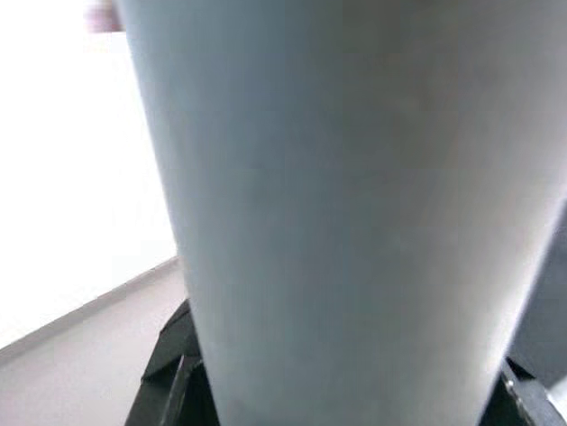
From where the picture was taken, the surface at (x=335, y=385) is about 5.5 cm away.
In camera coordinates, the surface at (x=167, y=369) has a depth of 6.5 cm.
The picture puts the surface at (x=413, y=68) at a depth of 3.6 cm.
